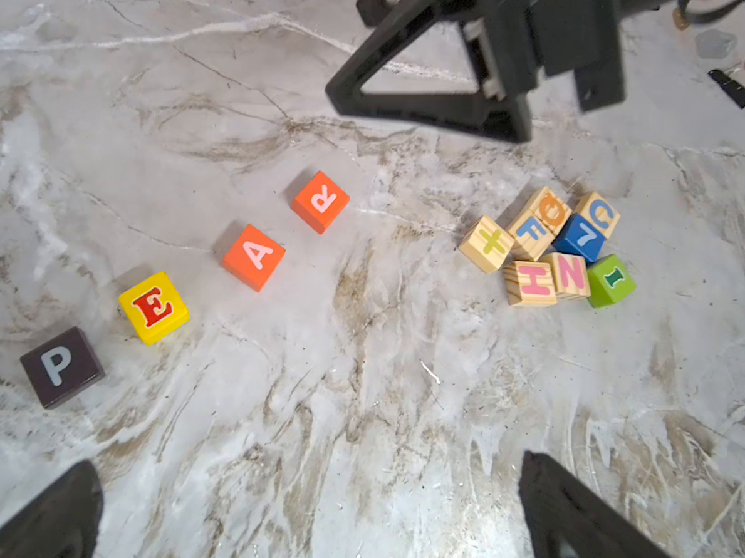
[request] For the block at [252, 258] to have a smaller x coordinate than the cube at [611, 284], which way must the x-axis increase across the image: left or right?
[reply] right
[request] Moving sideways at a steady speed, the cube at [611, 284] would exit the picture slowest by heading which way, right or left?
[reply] left
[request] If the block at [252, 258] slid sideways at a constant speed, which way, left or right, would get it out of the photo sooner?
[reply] left
